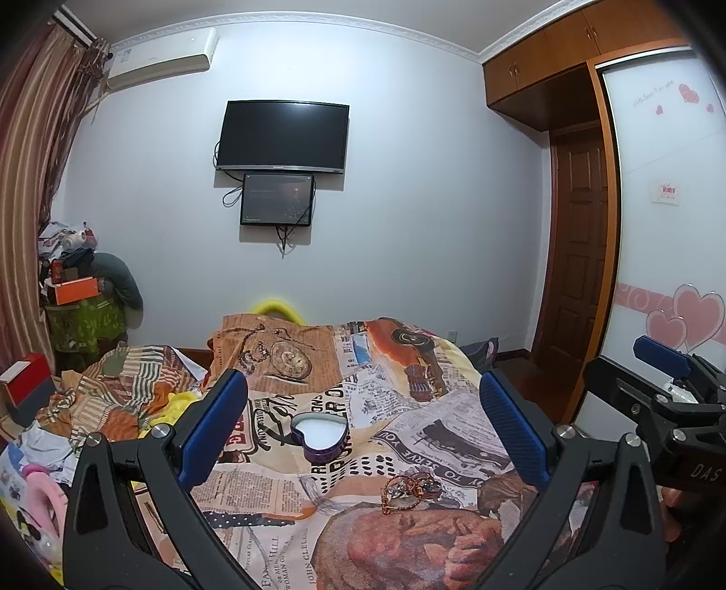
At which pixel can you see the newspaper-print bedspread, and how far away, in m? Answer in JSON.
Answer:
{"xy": [431, 417], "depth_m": 0.484}

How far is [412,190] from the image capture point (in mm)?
1648

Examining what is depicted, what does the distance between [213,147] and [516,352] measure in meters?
2.76

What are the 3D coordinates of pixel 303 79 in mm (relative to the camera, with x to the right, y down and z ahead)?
(-374, -1315, 1322)

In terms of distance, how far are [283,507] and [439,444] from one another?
10.50 inches

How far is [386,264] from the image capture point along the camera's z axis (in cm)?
170.7

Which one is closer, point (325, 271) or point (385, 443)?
point (385, 443)

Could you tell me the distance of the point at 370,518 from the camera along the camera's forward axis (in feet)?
0.78

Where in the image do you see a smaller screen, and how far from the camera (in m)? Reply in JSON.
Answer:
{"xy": [277, 199], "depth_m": 1.396}

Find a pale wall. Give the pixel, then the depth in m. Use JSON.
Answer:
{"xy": [431, 204], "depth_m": 1.697}

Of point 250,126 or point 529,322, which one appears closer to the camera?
point 250,126

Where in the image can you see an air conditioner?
[159,59]

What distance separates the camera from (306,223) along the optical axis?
1.47m

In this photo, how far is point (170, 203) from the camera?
1291 millimetres

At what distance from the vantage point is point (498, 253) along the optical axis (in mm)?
1909

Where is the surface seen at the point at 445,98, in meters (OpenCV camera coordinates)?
(0.573, -1.367, 1.557)

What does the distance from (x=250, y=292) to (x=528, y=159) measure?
2.33 m

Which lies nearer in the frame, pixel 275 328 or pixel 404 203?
pixel 275 328

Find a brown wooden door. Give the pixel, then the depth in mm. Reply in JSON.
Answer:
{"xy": [580, 253], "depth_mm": 1590}

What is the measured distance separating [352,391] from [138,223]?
1.63 m

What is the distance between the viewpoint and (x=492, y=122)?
168.1cm

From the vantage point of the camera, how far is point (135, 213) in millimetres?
1228

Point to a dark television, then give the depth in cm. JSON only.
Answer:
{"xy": [282, 135], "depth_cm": 132.6}
